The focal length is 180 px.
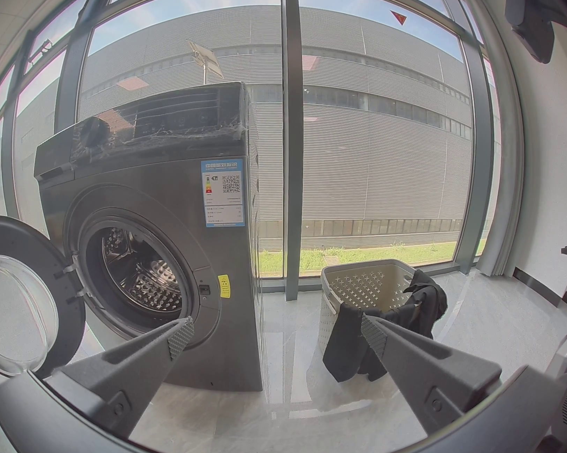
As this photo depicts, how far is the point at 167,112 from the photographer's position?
19.9 cm

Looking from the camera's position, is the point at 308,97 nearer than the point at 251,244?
No

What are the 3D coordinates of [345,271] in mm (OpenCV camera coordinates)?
(222, 161, 618)

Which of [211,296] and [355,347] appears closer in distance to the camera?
[211,296]

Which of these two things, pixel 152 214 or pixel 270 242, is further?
pixel 270 242

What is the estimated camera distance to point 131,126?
19.5 cm

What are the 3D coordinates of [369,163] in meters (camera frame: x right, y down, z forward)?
(0.435, -0.320, 0.842)

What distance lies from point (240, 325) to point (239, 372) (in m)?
0.178

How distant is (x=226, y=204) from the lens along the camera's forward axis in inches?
9.94

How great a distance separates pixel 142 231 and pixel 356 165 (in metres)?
0.896

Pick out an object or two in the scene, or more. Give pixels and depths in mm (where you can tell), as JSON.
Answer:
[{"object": "basket", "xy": [364, 284], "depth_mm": 648}, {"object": "drum", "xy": [141, 278]}]

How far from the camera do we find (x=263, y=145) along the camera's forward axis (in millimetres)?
790

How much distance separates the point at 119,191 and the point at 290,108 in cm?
68.4

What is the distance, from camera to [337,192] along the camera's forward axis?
870 mm

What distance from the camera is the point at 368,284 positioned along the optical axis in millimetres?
652

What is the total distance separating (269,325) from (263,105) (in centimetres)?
104.3

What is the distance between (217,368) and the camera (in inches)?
14.11

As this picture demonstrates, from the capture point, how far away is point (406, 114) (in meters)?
0.790
